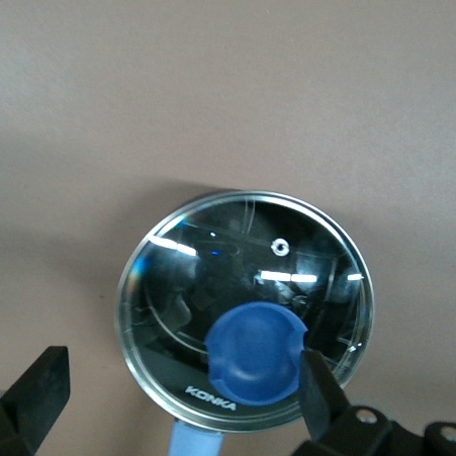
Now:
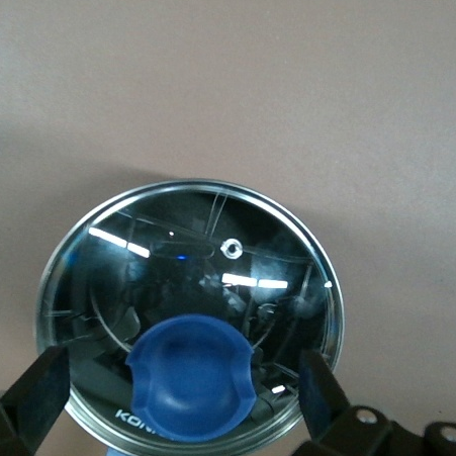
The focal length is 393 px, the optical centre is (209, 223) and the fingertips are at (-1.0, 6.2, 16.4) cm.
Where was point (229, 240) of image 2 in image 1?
[277, 240]
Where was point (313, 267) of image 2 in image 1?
[343, 261]
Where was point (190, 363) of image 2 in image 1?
[255, 342]
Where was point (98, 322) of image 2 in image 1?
[150, 311]
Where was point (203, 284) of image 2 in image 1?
[257, 278]
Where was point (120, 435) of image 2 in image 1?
[187, 408]
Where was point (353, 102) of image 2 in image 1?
[368, 112]
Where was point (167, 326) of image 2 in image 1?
[236, 311]
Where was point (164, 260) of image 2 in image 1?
[219, 259]
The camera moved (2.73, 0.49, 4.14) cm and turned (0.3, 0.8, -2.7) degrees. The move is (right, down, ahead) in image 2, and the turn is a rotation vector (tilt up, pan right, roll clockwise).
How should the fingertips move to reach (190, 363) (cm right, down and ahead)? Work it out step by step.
In image 1: (255, 342)
Lens distortion: small
Corrected for the turn = (255, 342) rotated by (-0.3, -0.8, 2.7) degrees = (244, 346)
Parallax in x = 244 - 190 = 54 px
Pixels from centre = 244 - 209 = 35 px
Depth = (focal length × move right - pixels from centre × move ahead) / parallax = (393 × 2.73 - 35 × 4.14) / 54 = (1072.89 - 144.9) / 54 = 927.99 / 54 = 17.2 cm
Right of the camera = (x - centre x) × depth / focal length = (190 - 209) × 17.2 / 393 = -0.8 cm
Down from the camera = (y - centre y) × depth / focal length = (363 - 223) × 17.2 / 393 = 6.1 cm
From the fingertips = (right, down, depth) - fingertips = (-0.8, 6.1, 17.2) - (-1.0, 6.2, 16.4) = (0.2, -0.1, 0.8) cm
Between the fingers? maybe
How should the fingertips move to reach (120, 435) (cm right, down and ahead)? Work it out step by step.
In image 1: (187, 408)
Lens distortion: small
Corrected for the turn = (187, 408) rotated by (-0.3, -0.8, 2.7) degrees = (173, 409)
Parallax in x = 173 - 120 = 53 px
Pixels from centre = 173 - 209 = -36 px
Depth = (focal length × move right - pixels from centre × move ahead) / parallax = (393 × 2.73 - (-36) × 4.14) / 53 = (1072.89 - (-149.04)) / 53 = 1221.93 / 53 = 23.1 cm
Right of the camera = (x - centre x) × depth / focal length = (120 - 209) × 23.1 / 393 = -5.2 cm
Down from the camera = (y - centre y) × depth / focal length = (435 - 223) × 23.1 / 393 = 12.5 cm
From the fingertips = (right, down, depth) - fingertips = (-5.2, 12.5, 23.1) - (-1.0, 6.2, 16.4) = (-4.2, 6.3, 6.7) cm
Between the fingers? no
